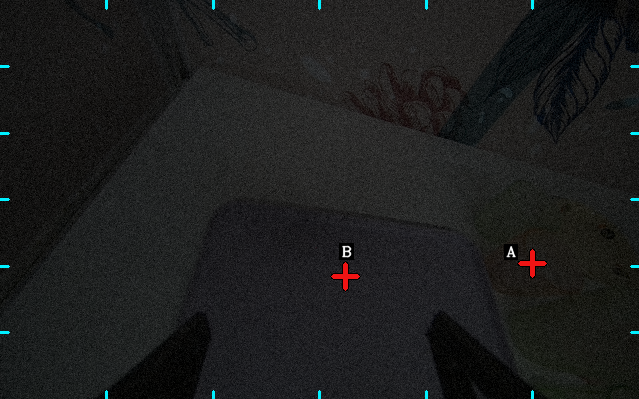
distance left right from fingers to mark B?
0.037 m to the right, roughly.
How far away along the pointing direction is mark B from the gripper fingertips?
0.151 m along the approach axis.
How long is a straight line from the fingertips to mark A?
roughly 0.296 m
